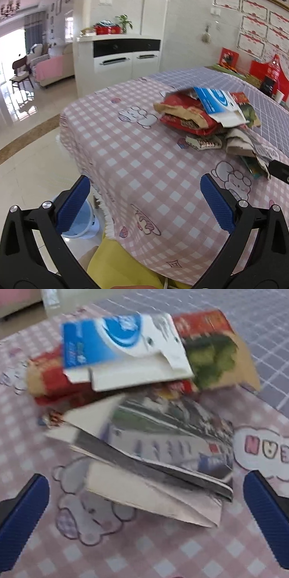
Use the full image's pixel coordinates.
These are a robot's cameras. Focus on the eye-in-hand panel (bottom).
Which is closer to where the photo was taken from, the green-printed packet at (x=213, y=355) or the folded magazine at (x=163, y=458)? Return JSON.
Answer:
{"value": "folded magazine"}
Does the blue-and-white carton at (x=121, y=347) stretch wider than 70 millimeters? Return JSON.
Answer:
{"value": true}
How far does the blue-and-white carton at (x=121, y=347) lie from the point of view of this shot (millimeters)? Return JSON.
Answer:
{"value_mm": 225}
